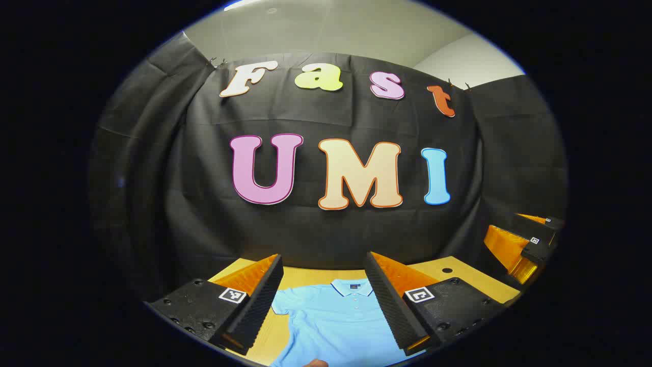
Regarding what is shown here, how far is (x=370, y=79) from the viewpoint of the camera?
24.06 inches

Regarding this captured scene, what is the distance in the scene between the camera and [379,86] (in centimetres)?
61.4

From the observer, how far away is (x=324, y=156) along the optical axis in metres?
0.589

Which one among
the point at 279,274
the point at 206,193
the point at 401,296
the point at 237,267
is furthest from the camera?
the point at 206,193

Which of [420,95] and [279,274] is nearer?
[279,274]

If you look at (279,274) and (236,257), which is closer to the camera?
(279,274)

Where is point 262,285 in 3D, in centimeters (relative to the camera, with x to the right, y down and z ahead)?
(-4.2, 7.4, 8.3)

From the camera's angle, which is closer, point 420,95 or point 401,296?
point 401,296

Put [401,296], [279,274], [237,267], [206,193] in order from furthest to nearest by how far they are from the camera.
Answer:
1. [206,193]
2. [237,267]
3. [279,274]
4. [401,296]

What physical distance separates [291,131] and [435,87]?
86.1 cm

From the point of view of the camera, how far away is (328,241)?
0.590m

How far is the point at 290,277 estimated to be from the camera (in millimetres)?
525

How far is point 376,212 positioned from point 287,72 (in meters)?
0.842

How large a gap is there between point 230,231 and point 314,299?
452mm

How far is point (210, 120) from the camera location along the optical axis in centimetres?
57.9

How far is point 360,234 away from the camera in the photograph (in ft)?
1.935

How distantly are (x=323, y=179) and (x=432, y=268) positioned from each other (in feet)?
2.124

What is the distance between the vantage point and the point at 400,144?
0.596 meters

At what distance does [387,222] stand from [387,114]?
0.508 metres

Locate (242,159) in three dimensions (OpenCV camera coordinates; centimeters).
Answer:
(-33.4, -12.0, 58.0)

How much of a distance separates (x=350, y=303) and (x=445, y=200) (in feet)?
2.003

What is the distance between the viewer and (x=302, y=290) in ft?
1.456

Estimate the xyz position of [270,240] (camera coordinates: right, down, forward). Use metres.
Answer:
(-0.223, 0.246, 0.587)
